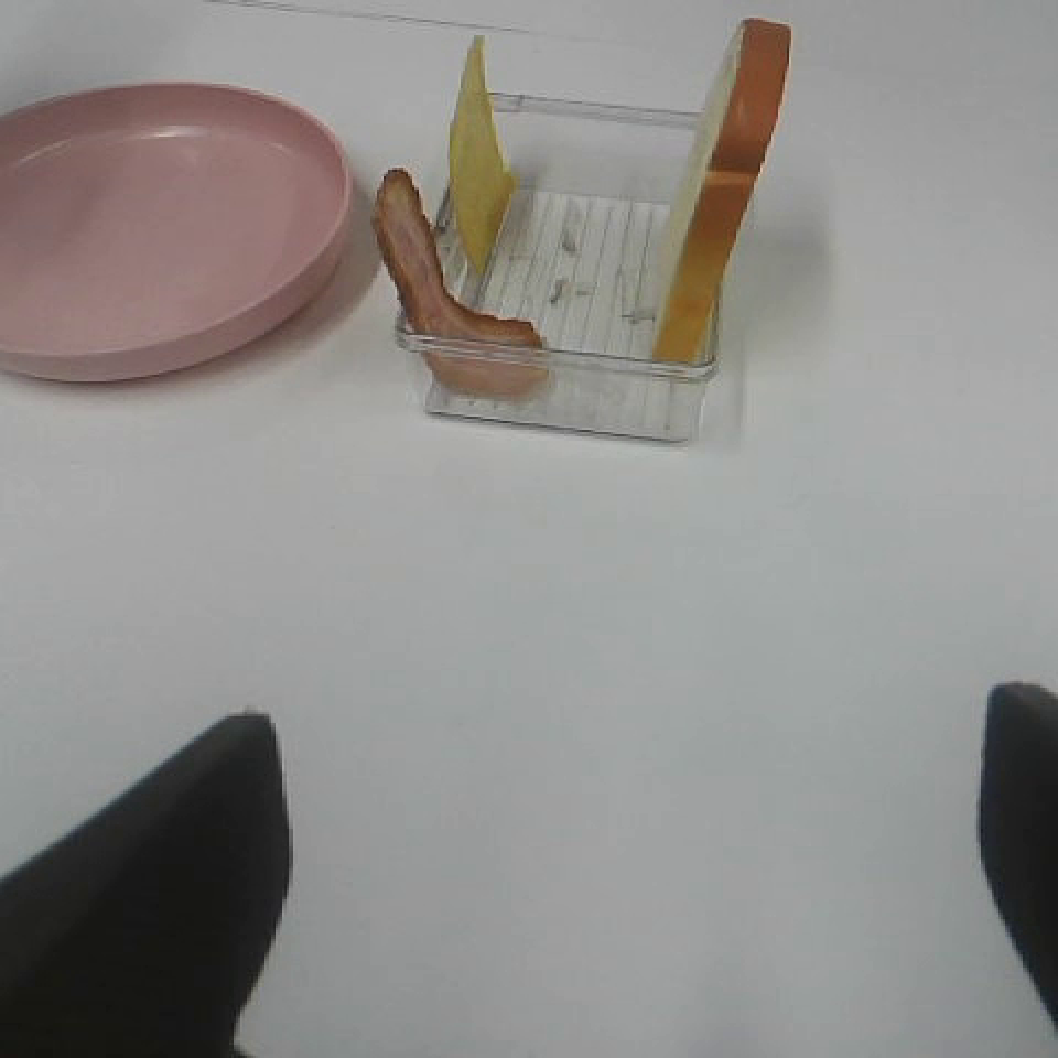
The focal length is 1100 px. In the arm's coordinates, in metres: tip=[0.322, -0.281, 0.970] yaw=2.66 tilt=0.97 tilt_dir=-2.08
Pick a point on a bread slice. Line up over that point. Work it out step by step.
Bread slice: at (746, 93)
Spot straight below the gripper: below the picture
Offset right in the picture ~ 0.061 m
Offset up in the picture ~ 0.316 m
Picture right, in the arm's axes = (cos(yaw), sin(yaw)) = (cos(2.66), sin(2.66)) = (-0.886, 0.463)
Picture up, in the arm's axes = (-sin(yaw), cos(yaw)) = (-0.463, -0.886)
Move = offset right * picture right + offset up * picture up = 0.061 * (-0.886, 0.463) + 0.316 * (-0.463, -0.886) = (-0.200, -0.252) m
New position = tip + move = (0.322, -0.281) + (-0.200, -0.252) = (0.122, -0.533) m
Distance to move = sqrt((-0.200)**2 + (-0.252)**2) = 0.322 m
Already lined up (within 0.02 m)? 0.322 >= 0.02, so no
